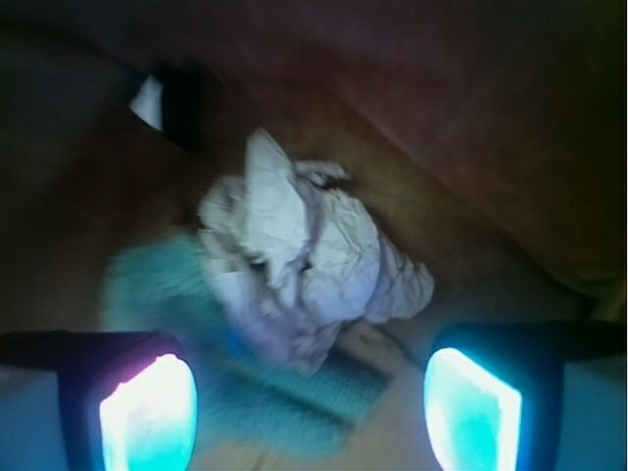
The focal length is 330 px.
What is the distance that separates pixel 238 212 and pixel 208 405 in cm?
5.8

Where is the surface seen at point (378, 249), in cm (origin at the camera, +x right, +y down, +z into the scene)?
(1.9, 0.2, 7.8)

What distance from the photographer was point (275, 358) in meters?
0.089

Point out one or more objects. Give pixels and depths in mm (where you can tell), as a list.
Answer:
- white paper (303,261): 79 mm
- teal cloth (196,294)

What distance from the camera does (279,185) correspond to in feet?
0.253

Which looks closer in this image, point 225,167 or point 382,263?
point 382,263

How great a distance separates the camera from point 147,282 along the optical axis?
3.46 inches

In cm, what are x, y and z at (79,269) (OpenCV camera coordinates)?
(-7.6, 1.0, 10.9)

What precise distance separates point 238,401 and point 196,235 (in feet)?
0.164

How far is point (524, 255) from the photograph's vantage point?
4.16 inches

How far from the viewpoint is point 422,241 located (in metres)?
0.109

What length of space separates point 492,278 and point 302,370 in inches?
2.75

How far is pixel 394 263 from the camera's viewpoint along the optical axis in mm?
81

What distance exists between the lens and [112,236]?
0.370 feet

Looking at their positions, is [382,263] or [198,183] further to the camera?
[198,183]

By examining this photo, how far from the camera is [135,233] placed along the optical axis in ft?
0.375

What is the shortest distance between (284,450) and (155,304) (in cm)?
5.7
